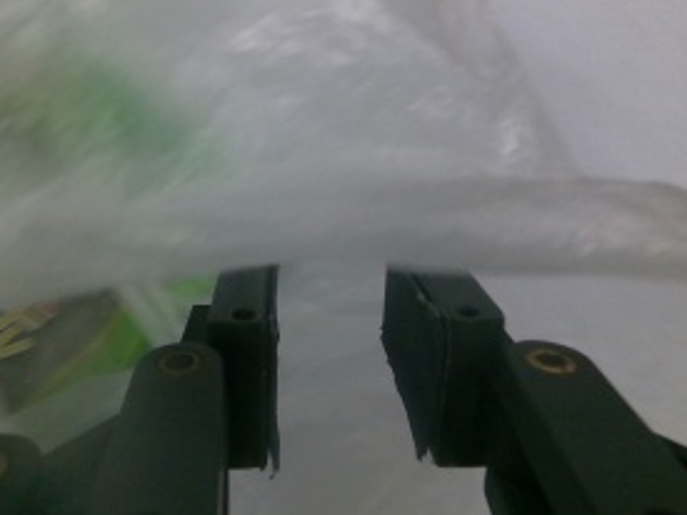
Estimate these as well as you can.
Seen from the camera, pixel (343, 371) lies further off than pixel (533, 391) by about 8 cm.
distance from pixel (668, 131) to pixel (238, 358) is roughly 17 cm
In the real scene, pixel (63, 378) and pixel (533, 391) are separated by 13 cm, point to point.
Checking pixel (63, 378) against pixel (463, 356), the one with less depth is pixel (463, 356).
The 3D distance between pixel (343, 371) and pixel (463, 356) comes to 7 cm.
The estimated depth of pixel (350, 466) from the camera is 14 cm.
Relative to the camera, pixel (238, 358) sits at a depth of 8 cm.
